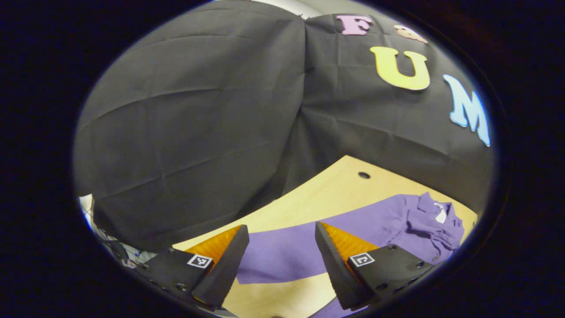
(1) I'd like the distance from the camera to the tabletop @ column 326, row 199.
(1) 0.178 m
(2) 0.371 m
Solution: (2) 0.371 m
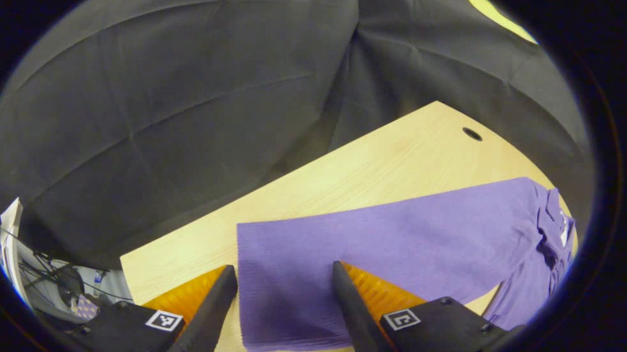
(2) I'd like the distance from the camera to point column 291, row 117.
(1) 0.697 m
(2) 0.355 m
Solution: (1) 0.697 m
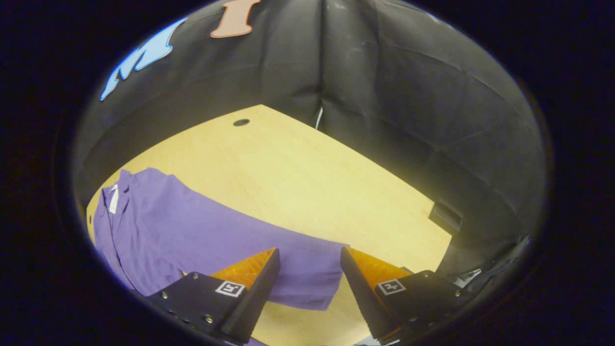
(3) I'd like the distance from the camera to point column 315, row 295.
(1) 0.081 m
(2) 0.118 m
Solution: (2) 0.118 m
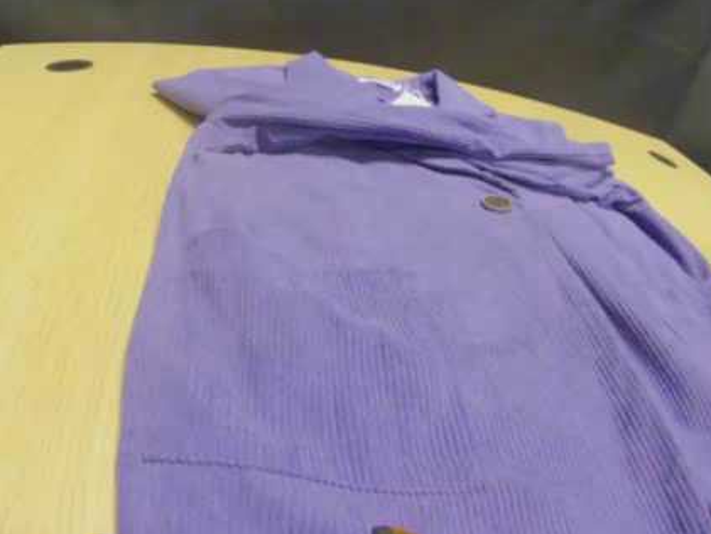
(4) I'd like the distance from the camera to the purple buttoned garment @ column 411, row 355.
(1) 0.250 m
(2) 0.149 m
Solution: (1) 0.250 m
